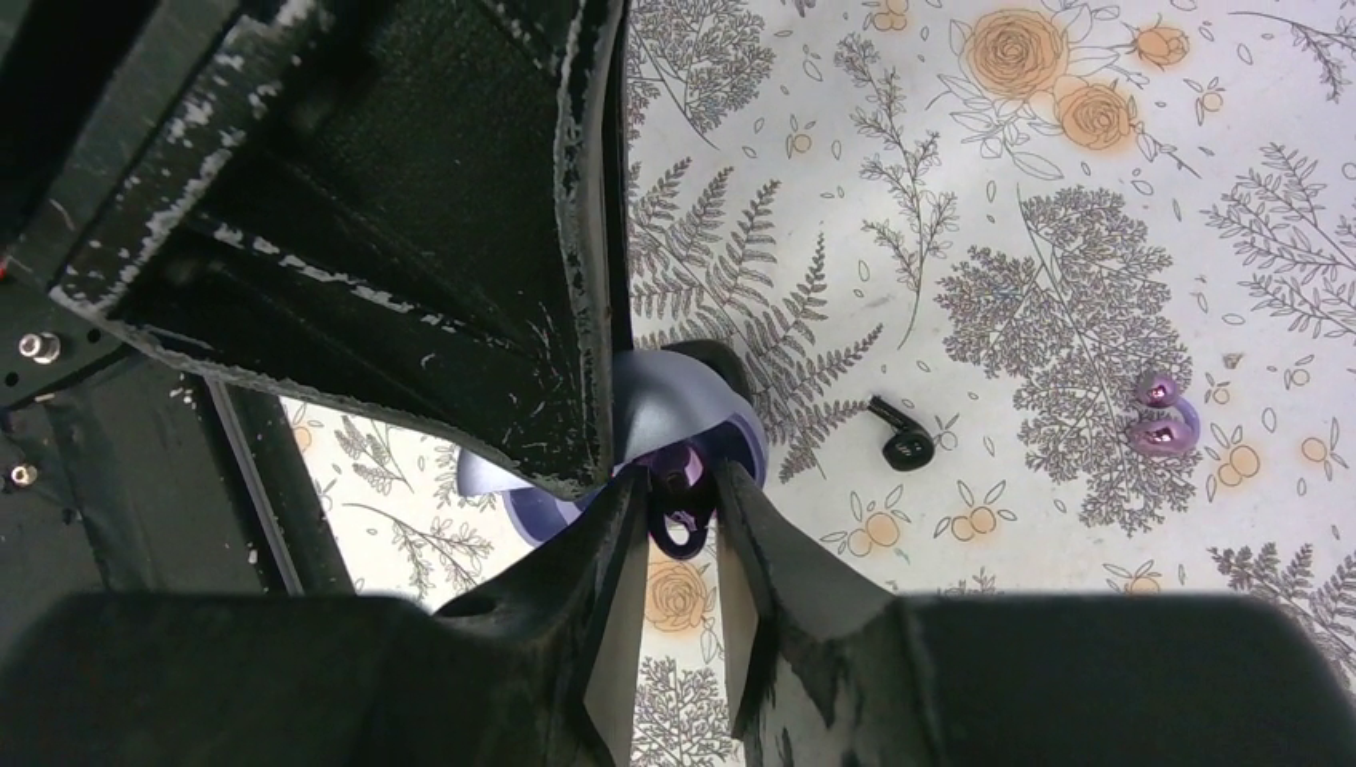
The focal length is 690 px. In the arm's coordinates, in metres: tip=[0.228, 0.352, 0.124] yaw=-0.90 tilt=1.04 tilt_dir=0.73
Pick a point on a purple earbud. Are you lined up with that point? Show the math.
Purple earbud: at (1160, 438)
Spot straight below the gripper: (680, 476)
Error right in the picture ≈ 0.158 m
Error up in the picture ≈ 0.015 m
Picture right, in the arm's axes = (cos(yaw), sin(yaw)) = (cos(-0.90), sin(-0.90)) = (0.622, -0.783)
Picture up, in the arm's axes = (-sin(yaw), cos(yaw)) = (0.783, 0.622)
Move = error right · picture right + error up · picture up = 0.158 · (0.622, -0.783) + 0.015 · (0.783, 0.622) = (0.110, -0.114) m
Goal = tip + move = (0.228, 0.352) + (0.110, -0.114) = (0.338, 0.238) m
Distance to move = √(0.110² + (-0.114)²) = 0.158 m
Lined up (within 0.02 m)? 0.158 ≥ 0.02, so no
